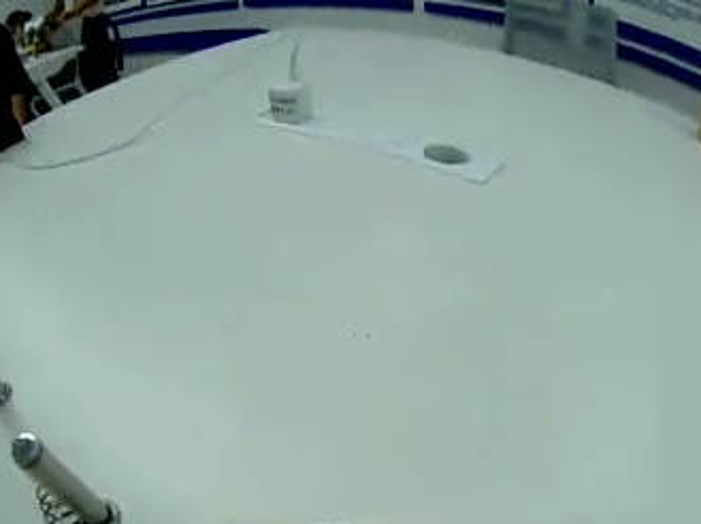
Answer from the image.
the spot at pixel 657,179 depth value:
38.0 cm
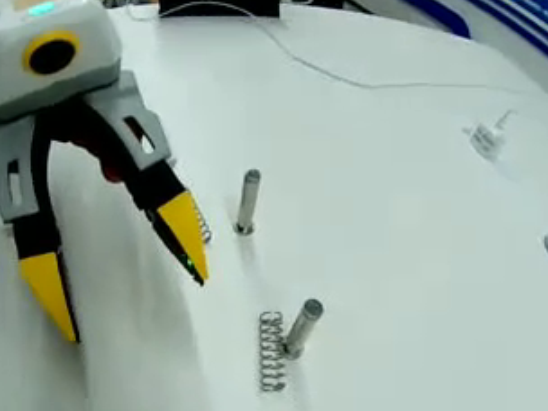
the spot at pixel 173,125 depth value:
38.4 cm
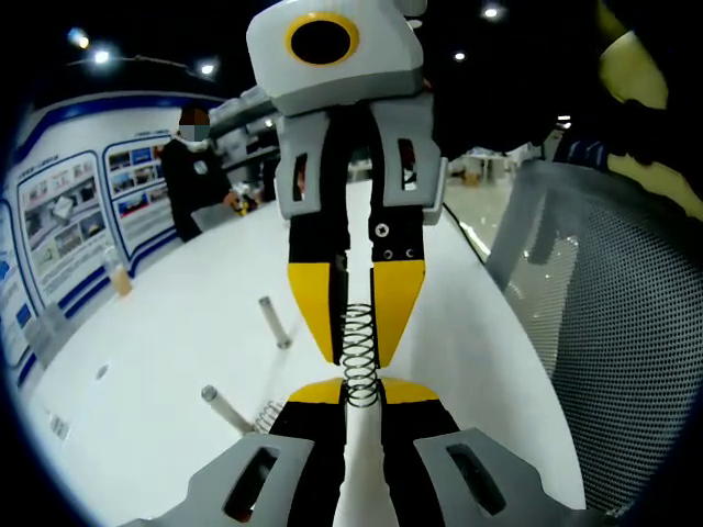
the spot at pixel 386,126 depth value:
9.4 cm
